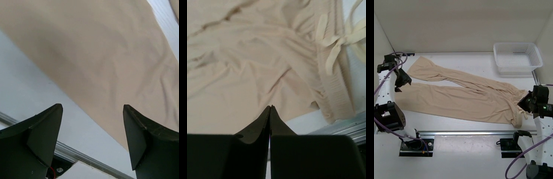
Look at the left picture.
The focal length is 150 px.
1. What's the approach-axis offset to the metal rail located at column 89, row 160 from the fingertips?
3.6 centimeters
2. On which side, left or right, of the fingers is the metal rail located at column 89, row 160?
left
